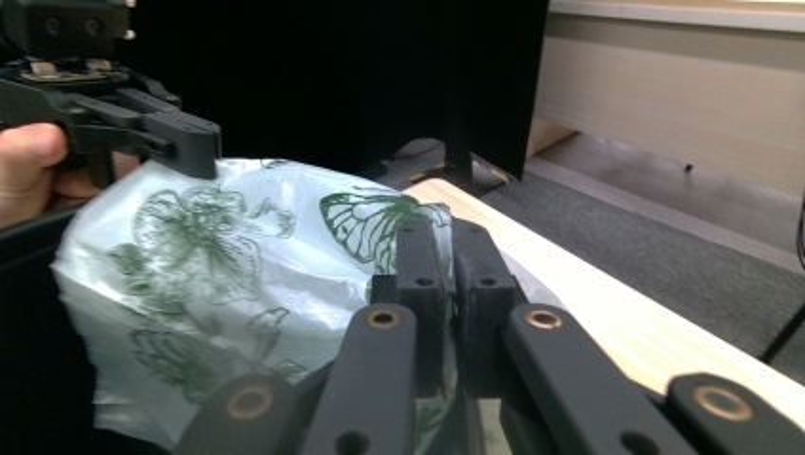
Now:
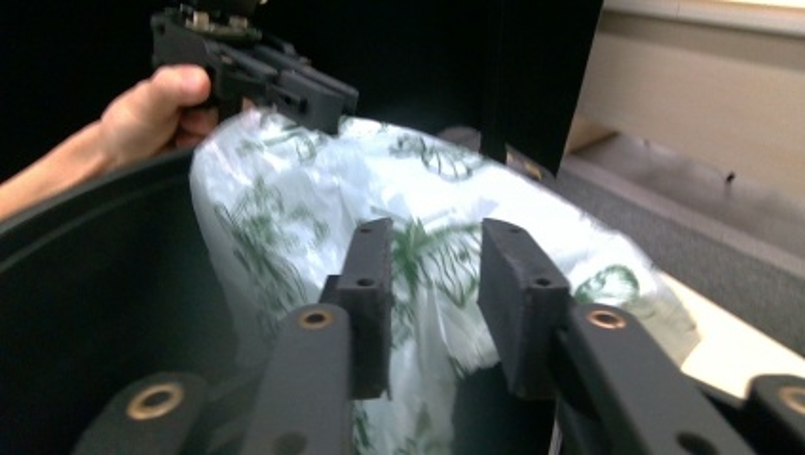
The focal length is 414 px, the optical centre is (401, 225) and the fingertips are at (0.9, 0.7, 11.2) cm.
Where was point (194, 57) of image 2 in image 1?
[41, 113]
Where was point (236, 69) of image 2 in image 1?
[90, 119]
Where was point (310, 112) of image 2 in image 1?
[180, 157]
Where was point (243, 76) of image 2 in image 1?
[100, 126]
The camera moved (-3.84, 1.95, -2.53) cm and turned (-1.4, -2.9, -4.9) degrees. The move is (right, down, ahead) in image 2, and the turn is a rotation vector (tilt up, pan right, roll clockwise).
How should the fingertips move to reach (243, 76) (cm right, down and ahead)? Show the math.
Match in image 1: (100, 126)
Lens distortion: small
Corrected for the turn = (100, 126) rotated by (1.4, 2.9, 4.9) degrees = (139, 95)
Parallax in x = 139 − 243 = -104 px
Pixels from centre = 139 − 401 = -262 px
Depth = (focal length × move right − pixels from centre × move ahead) ÷ parallax = (414 × (-3.84) − (-262) × (-2.53)) ÷ (-104) = (-1589.76 − 662.86) ÷ (-104) = -2252.62 ÷ (-104) = 21.7 cm
Right of the camera = (x − centre x) × depth ÷ focal length = (243 − 401) × 21.7 ÷ 414 = -8.3 cm
Down from the camera = (y − centre y) × depth ÷ focal length = (76 − 225) × 21.7 ÷ 414 = -7.8 cm
From the fingertips = (right, down, depth) − fingertips = (-8.3, -7.8, 21.7) − (0.9, 0.7, 11.2) = (-9.2, -8.5, 10.5) cm
Between the fingers? no
